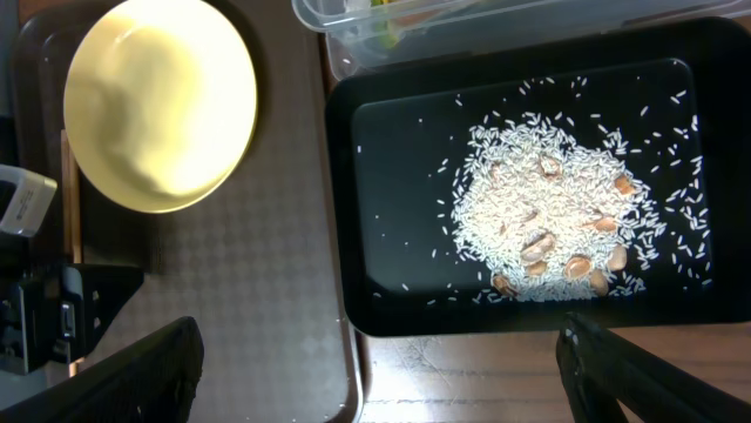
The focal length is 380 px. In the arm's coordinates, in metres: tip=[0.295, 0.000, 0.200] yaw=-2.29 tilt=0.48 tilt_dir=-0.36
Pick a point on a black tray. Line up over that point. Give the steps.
Black tray: at (384, 186)
Where the gripper would land: (420, 260)
Offset right in the image: about -0.029 m
Offset up in the image: about 0.058 m
Image right, in the arm's axes = (cos(yaw), sin(yaw)) = (cos(-2.29), sin(-2.29)) = (-0.659, -0.752)
Image up, in the arm's axes = (-sin(yaw), cos(yaw)) = (0.752, -0.659)
Move = offset right * image right + offset up * image up = -0.029 * (-0.659, -0.752) + 0.058 * (0.752, -0.659) = (0.063, -0.016) m
Target = tip + move = (0.295, 0.000) + (0.063, -0.016) = (0.358, -0.016) m
Length of the move = sqrt(0.063^2 + (-0.016)^2) = 0.065 m
Lined up before moving (within 0.02 m)? 0.065 >= 0.02, so no
